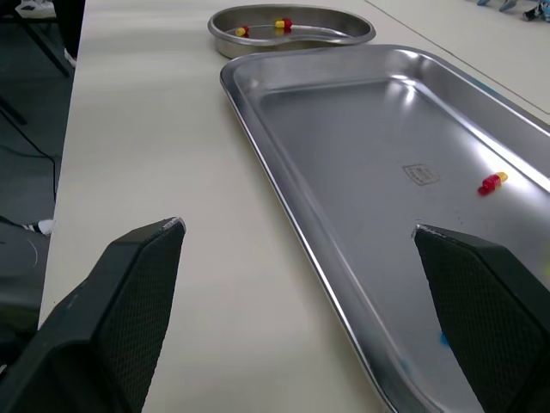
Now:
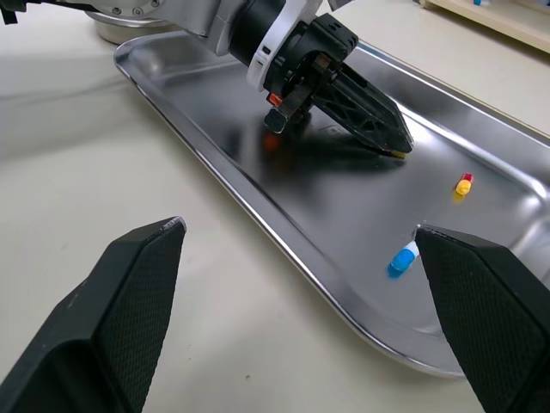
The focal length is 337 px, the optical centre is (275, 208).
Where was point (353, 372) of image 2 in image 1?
out of view
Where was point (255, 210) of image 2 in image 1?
[302, 241]
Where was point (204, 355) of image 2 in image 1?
[218, 373]
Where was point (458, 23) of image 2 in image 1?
out of view
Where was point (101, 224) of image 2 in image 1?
hidden
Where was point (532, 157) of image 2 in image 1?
out of view
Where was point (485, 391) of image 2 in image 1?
on the gripper
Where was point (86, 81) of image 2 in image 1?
[195, 90]
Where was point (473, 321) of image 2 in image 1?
on the gripper
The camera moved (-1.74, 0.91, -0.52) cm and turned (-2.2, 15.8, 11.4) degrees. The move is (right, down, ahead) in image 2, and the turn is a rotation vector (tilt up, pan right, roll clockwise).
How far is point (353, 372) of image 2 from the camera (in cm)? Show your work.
In image 1: out of view, so can't triangulate
Estimated depth ≈ 12.7 cm
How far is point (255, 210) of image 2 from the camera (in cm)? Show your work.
In image 1: (302, 241)
Lens distortion: small
Without the rotation = (302, 241) rotated by (2.2, -15.8, -11.4) degrees = (214, 232)
Parallax in x = 214 - 255 = -41 px
Pixels from centre = 214 - 275 = -61 px
Depth = (focal length * move right - pixels from centre * move ahead) / parallax = (337 * (-1.74) - (-61) * (-0.52)) / (-41) = (-586.38 - 31.72) / (-41) = -618.1 / (-41) = 15.1 cm
